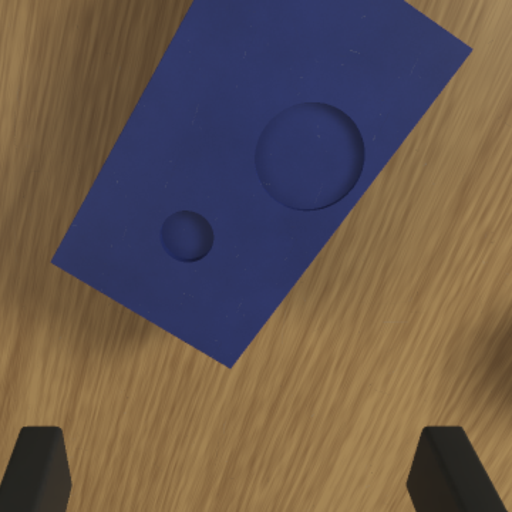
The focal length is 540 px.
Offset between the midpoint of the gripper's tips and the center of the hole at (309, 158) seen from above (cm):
5.6
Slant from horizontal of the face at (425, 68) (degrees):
0
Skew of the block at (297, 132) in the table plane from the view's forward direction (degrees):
33
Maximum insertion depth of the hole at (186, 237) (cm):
0.5
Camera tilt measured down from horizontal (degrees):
70
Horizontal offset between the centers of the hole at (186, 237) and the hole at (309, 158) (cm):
6.9
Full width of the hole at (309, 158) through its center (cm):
5.0
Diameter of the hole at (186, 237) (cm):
2.7
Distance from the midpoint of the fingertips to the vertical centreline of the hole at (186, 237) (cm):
3.3
